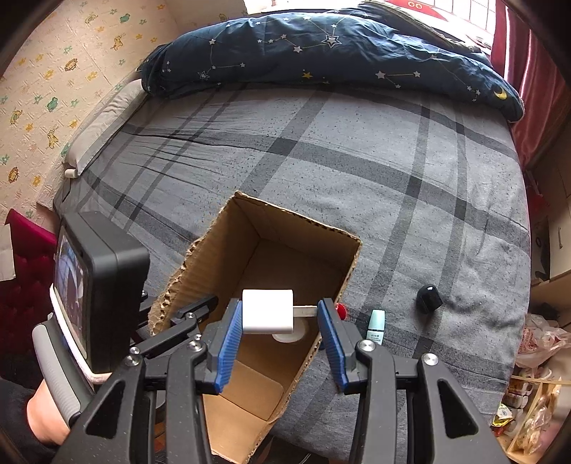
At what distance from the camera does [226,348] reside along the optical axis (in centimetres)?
7.7

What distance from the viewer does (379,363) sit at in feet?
0.20

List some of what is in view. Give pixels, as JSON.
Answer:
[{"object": "white charger", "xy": [268, 311]}, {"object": "black cap", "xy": [428, 298]}, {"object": "box", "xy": [275, 271]}, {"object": "bed", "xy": [357, 161]}, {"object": "mint tube", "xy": [377, 327]}]

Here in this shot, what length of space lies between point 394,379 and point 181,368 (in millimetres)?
69

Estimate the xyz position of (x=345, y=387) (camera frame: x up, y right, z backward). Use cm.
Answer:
(-5.0, 2.0, -6.0)

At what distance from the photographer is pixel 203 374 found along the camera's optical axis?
0.06 meters

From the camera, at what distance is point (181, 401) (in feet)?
0.14

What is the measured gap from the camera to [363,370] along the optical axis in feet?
0.20

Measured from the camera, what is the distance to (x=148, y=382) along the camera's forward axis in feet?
0.18

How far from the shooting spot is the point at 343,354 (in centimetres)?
6.9

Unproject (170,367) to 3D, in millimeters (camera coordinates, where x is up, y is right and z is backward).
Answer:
(-43, -39, -57)

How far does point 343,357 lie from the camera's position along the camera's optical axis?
6.9 centimetres

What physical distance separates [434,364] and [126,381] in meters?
0.11
